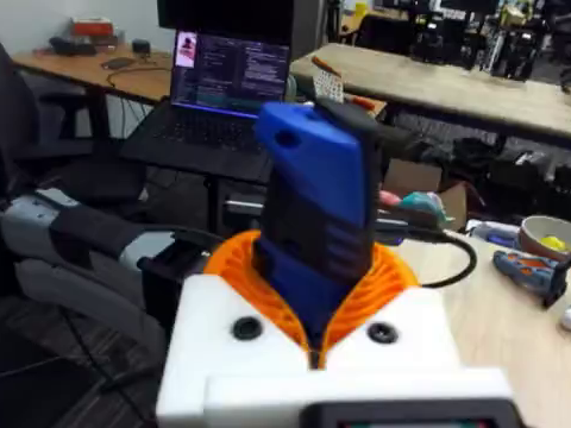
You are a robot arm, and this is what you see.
Quick one: depth of the surface at (118, 295)?

Approximately 42.1 cm

Quick one: depth of the surface at (554, 177)?

Approximately 237.4 cm

Quick one: depth of the surface at (24, 309)?

Approximately 179.3 cm

Quick one: depth of the surface at (117, 101)?

Approximately 241.4 cm

Quick one: depth of the surface at (456, 216)?

Approximately 100.9 cm

Quick one: depth of the surface at (281, 70)?

Approximately 107.5 cm

i need the depth for the surface at (75, 237)

Approximately 40.7 cm

Length of the straight line joining the surface at (281, 70) and the surface at (456, 216)?

Approximately 55.3 cm

